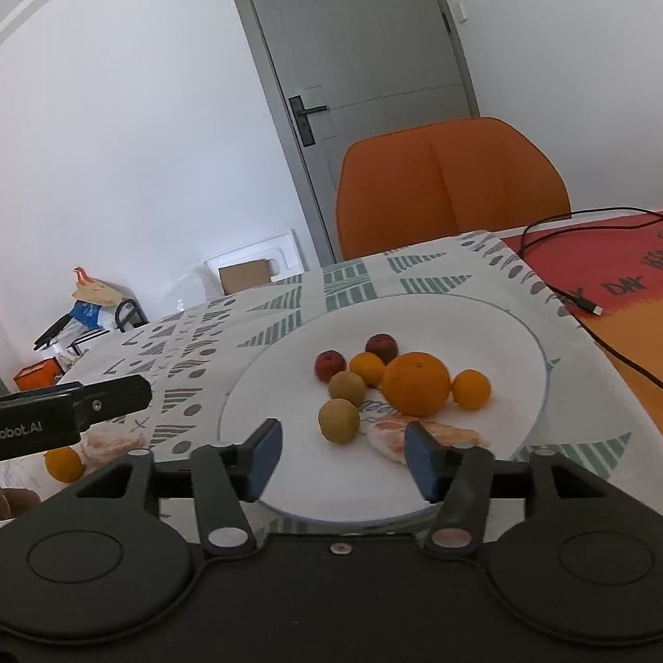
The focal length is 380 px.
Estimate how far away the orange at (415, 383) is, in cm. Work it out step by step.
Physical size ≈ 4.1 cm
Edges: (382, 379), (449, 388)
Size in the image = √((449 − 382)² + (388 − 379)²) = 68 px
Depth = focal length × physical size / size in the image = 380 × 4.1 / 68 = 22.9 cm
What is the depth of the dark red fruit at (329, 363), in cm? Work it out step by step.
Physical size ≈ 2.4 cm
Edges: (315, 374), (341, 355)
Size in the image = √((341 − 315)² + (374 − 355)²) = 32 px
Depth = focal length × physical size / size in the image = 380 × 2.4 / 32 = 28.5 cm
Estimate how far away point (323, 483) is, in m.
0.201
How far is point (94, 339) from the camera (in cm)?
171.6
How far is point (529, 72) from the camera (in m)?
0.869
